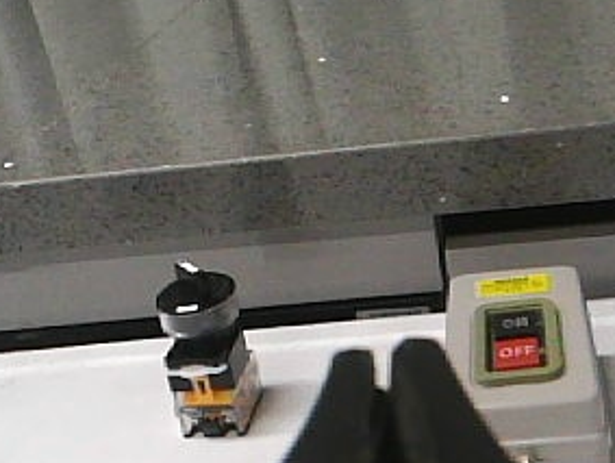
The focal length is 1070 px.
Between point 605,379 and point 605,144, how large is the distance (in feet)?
0.344

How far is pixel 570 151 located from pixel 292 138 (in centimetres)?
13.9

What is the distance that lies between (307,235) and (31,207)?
0.137m

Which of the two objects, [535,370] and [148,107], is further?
[148,107]

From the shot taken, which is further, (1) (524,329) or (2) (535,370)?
(1) (524,329)

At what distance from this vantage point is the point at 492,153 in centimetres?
49.2

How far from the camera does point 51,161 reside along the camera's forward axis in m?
0.564

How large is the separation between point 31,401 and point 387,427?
46.9cm

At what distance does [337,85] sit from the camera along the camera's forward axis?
60.8cm

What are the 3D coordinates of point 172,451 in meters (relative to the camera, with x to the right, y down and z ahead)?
(-0.057, 0.094, 0.479)

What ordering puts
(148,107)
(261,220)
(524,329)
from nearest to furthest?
(524,329) → (261,220) → (148,107)

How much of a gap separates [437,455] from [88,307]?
50.5 cm

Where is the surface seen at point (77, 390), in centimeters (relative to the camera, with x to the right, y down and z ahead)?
(-11.1, 7.6, 54.1)

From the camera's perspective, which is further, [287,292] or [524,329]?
[287,292]

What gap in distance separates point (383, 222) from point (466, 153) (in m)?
0.062

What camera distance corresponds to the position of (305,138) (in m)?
0.533

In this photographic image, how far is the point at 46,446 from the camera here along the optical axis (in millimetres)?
500

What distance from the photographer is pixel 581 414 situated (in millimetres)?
375

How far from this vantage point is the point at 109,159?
0.551 m

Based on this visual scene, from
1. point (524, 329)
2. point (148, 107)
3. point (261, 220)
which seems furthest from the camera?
point (148, 107)

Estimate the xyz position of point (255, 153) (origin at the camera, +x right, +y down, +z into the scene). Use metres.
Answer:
(-0.026, -0.038, 0.525)

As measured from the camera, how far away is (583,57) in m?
0.576

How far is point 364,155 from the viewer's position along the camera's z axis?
50.4 cm
